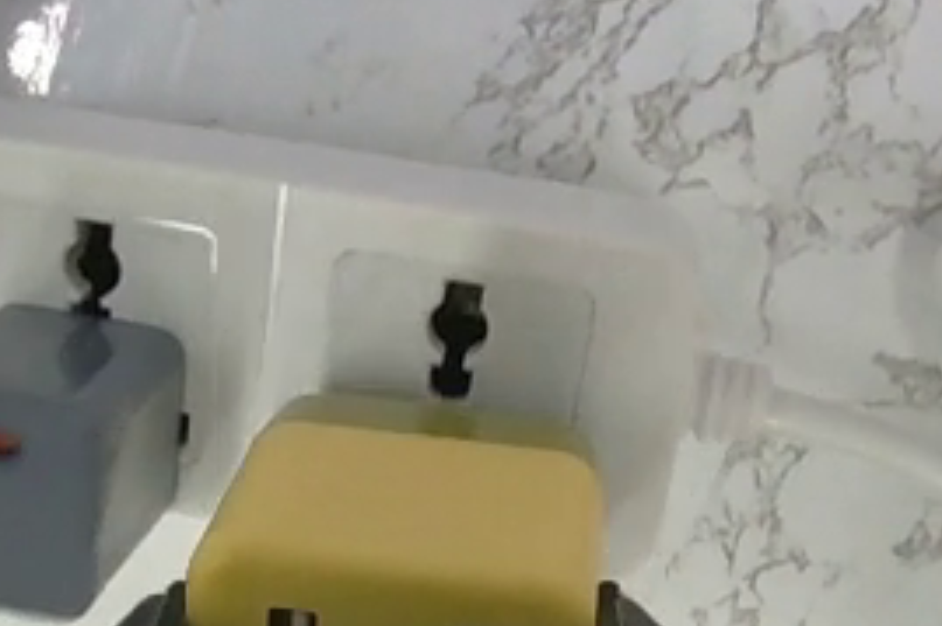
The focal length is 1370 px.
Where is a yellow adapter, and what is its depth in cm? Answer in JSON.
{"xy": [393, 578], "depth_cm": 13.0}
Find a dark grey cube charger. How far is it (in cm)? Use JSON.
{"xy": [29, 438], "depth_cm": 15.4}
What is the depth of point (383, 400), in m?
0.173
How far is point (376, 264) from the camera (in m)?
0.174
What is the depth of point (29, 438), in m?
0.154
